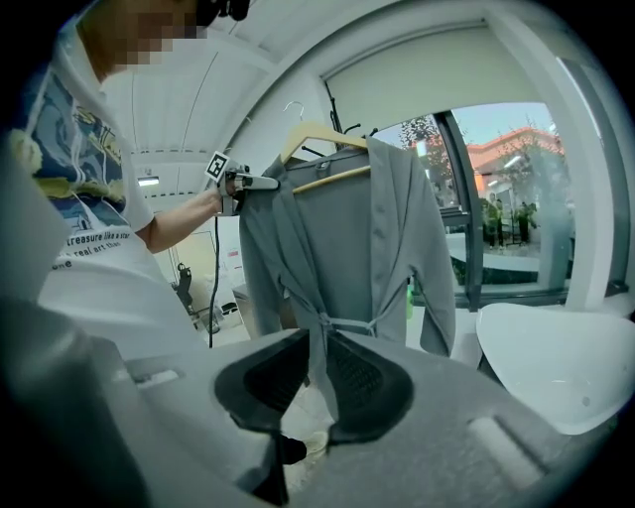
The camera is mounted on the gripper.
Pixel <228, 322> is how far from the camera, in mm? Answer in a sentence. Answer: Looking through the camera, pixel <228, 322> is about 1987 millimeters away.
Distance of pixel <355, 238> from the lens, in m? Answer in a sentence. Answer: The distance from the camera to pixel <355, 238> is 0.304 meters.
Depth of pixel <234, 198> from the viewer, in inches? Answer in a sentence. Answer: The camera is separated from pixel <234, 198> by 13.2 inches.
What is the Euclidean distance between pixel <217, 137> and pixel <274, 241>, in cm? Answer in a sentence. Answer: The 3D distance between pixel <217, 137> and pixel <274, 241> comes to 263.4 centimeters.
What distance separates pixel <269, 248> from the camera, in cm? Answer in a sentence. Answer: The range from the camera to pixel <269, 248> is 34.2 centimeters.
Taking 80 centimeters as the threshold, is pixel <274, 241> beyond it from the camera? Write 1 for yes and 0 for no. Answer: 0
